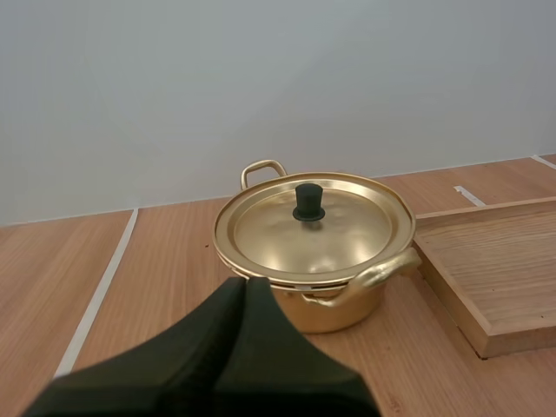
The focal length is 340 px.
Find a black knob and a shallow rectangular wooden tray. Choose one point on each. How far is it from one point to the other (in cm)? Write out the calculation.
Black knob: at (307, 210), depth ~ 27.8 cm
Shallow rectangular wooden tray: at (489, 256), depth ~ 32.5 cm
Gap in the image plane ~ 18.5 cm
Depth gap = 32.5 - 27.8 = 4.7 cm
Distance = sqrt(gap in the image plane**2 + depth gap**2) = sqrt(18.5**2 + 4.7**2) = 19.1 cm
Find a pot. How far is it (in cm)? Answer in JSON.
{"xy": [327, 234], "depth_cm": 26.4}
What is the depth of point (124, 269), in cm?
36.4
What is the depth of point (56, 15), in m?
0.357
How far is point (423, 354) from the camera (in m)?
0.250
